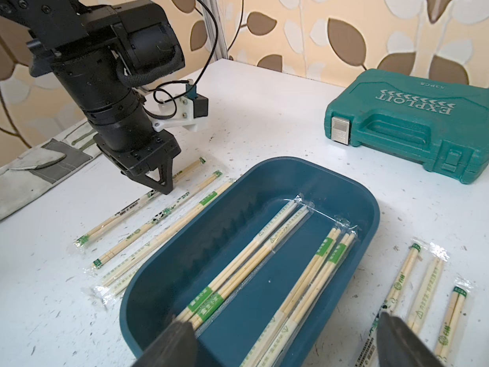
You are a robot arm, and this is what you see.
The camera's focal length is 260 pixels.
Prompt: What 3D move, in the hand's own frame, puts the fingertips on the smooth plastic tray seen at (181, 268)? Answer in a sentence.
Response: Measured from the fingertips in the gripper's frame, the smooth plastic tray seen at (181, 268) lies 11.1 cm to the left, 11.7 cm down and 15.9 cm forward.

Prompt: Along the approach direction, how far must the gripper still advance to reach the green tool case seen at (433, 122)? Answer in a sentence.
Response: The forward distance from the fingertips along the gripper's axis to the green tool case is 33.0 cm.

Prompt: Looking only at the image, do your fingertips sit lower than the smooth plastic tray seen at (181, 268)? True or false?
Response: True.

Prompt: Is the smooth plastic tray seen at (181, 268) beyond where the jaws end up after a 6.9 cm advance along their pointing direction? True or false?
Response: True.

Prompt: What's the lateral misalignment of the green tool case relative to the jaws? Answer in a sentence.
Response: The horizontal offset in the image from the tool tip to the green tool case is 22.3 cm to the right.

